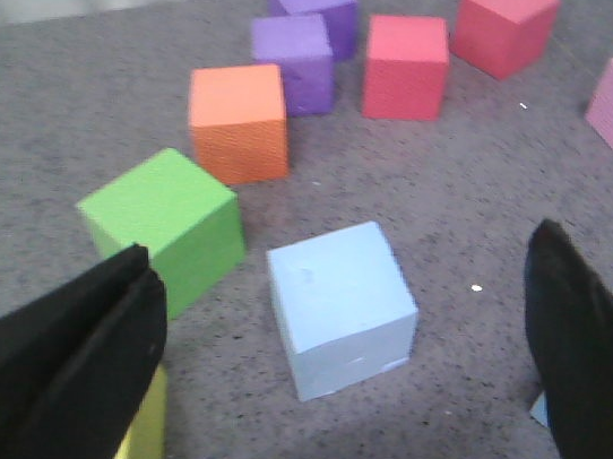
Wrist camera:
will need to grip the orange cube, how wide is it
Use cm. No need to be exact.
6 cm

